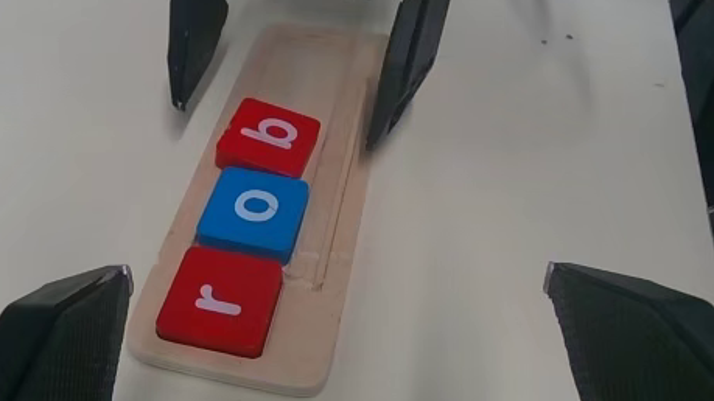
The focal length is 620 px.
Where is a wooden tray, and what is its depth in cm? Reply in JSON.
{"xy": [313, 72], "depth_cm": 25.3}
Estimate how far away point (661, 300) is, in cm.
7.8
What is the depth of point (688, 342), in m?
0.071
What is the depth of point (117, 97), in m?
0.251
